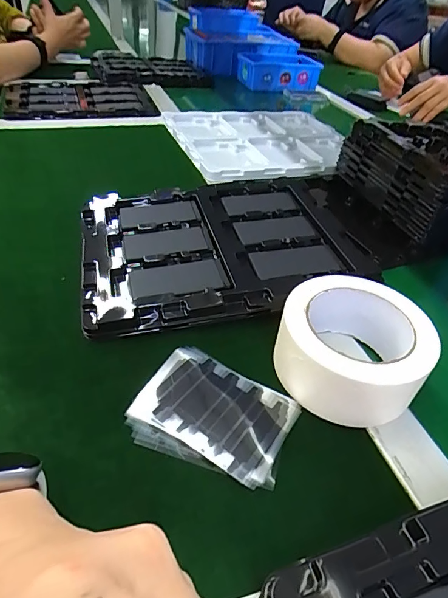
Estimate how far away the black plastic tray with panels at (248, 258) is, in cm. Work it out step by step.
Opposite edges: (80, 271), (369, 248)
True size ≈ 32.4 cm
Apparent size = √((369 - 80)² + (271 - 248)²) = 290 px
Focal length ≈ 400 px
Depth = focal length × true size / apparent size = 400 × 32.4 / 290 = 44.7 cm
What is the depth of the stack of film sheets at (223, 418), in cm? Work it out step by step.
Opposite edges: (144, 387), (284, 442)
True size ≈ 10.9 cm
Apparent size = √((284 - 144)² + (442 - 387)²) = 150 px
Depth = focal length × true size / apparent size = 400 × 10.9 / 150 = 29.1 cm
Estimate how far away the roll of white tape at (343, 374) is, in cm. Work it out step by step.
Opposite edges: (272, 351), (441, 351)
True size ≈ 13.4 cm
Apparent size = 441 - 272 = 169 px
Depth = focal length × true size / apparent size = 400 × 13.4 / 169 = 31.7 cm
